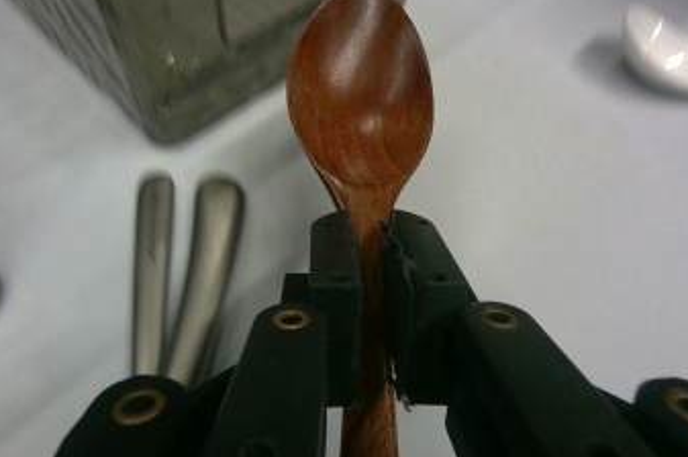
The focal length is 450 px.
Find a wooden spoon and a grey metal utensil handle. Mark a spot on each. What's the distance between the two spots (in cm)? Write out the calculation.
Wooden spoon: pixel (360, 107), depth ≈ 10.9 cm
Grey metal utensil handle: pixel (219, 209), depth ≈ 15.8 cm
Difference across the image ≈ 5.1 cm
Depth difference = 15.8 - 10.9 = 4.9 cm
Total distance = sqrt(difference across the image^2 + depth difference^2) = sqrt(5.1^2 + 4.9^2) = 7.1 cm
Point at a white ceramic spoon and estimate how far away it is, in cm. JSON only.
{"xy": [682, 66], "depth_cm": 21.3}
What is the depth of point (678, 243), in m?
0.176
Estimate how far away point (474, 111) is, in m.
0.203
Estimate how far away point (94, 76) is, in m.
0.180
